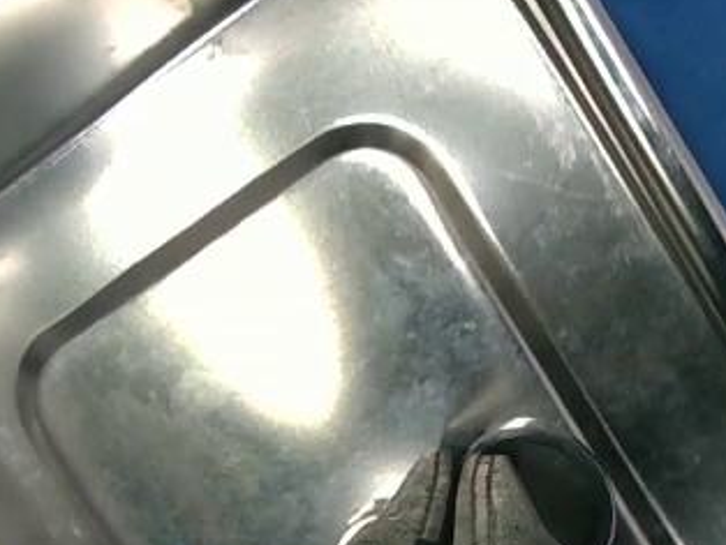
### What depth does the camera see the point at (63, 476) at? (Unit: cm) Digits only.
17.4

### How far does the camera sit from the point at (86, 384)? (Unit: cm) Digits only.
17.1

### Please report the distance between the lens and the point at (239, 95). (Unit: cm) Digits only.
15.6

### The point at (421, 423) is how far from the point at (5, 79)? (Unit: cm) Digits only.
8.5

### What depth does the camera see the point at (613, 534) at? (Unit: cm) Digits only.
13.9

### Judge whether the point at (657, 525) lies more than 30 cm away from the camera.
no

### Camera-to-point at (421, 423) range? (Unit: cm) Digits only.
15.1

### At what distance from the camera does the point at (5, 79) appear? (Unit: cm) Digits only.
15.6

